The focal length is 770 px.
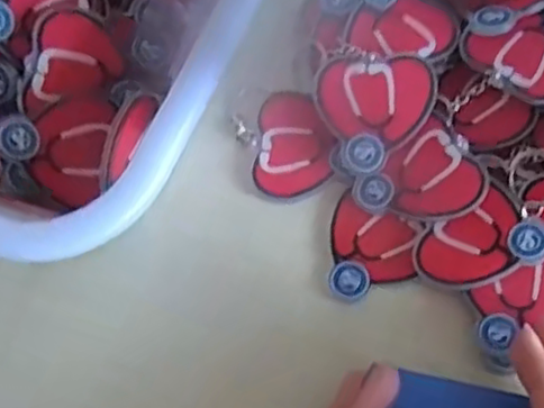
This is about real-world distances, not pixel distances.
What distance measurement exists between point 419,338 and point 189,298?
10.3 cm

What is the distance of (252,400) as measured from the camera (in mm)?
324

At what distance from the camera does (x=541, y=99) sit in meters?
0.325

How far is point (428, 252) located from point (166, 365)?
12.3 centimetres

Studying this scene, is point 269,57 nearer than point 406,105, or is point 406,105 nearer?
point 406,105

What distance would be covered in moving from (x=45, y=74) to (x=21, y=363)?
125 mm

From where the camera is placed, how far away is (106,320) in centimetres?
34.6

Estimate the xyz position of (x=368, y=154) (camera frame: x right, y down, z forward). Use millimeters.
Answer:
(42, -22, 336)

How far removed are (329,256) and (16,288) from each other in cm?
14.0

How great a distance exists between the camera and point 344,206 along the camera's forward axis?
13.43 inches

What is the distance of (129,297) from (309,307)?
8.1 cm

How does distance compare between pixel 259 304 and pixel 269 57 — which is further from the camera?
pixel 269 57

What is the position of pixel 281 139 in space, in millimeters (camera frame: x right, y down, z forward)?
(5, -29, 356)

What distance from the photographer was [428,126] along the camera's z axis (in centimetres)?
33.6

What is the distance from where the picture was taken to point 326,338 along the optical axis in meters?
0.326

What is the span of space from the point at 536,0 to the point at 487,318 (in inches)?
5.72

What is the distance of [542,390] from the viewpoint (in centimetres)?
25.7

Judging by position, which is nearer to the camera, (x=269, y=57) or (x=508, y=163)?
(x=508, y=163)

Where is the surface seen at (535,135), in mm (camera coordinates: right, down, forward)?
(116, -30, 329)

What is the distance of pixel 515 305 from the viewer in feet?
1.016

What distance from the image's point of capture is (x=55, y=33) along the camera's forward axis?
1.110 feet
